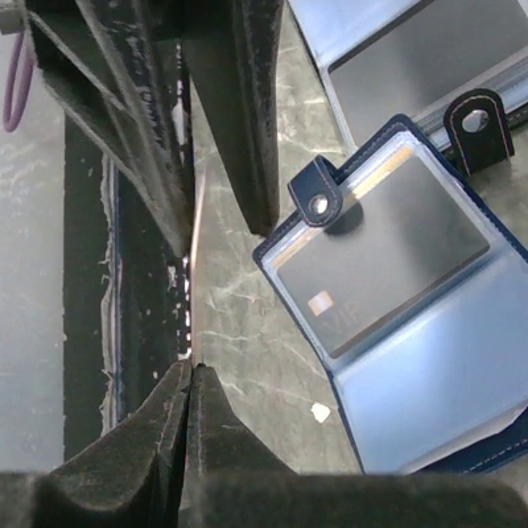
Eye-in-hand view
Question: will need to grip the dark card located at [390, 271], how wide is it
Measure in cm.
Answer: roughly 5.3 centimeters

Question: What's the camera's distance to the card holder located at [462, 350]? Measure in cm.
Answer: roughly 22.7 centimeters

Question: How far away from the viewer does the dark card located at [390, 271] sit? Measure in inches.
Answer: roughly 10.1 inches

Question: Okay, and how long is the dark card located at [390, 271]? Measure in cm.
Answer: roughly 8.6 centimeters

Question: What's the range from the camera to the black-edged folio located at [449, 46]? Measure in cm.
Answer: roughly 25.8 centimeters

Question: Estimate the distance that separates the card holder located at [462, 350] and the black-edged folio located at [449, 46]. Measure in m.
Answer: roughly 0.139 meters

